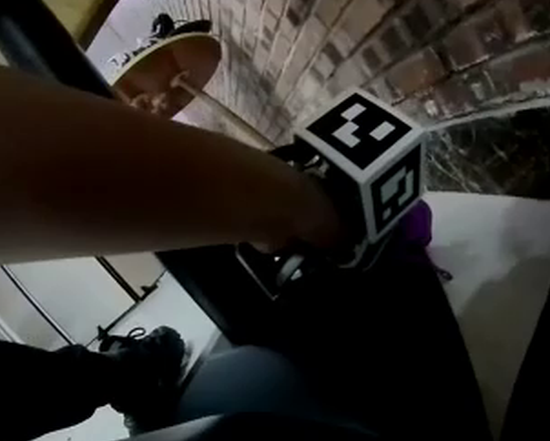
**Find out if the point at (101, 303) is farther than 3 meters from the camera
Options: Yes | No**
No

